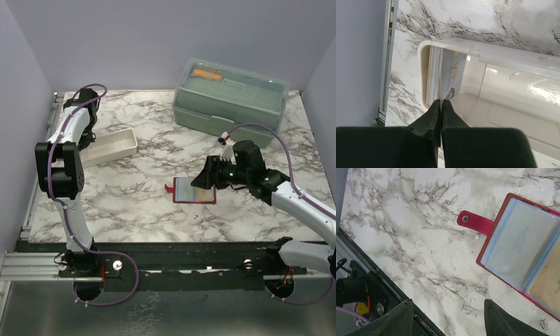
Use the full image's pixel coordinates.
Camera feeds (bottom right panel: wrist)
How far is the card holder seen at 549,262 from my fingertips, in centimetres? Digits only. 14.1
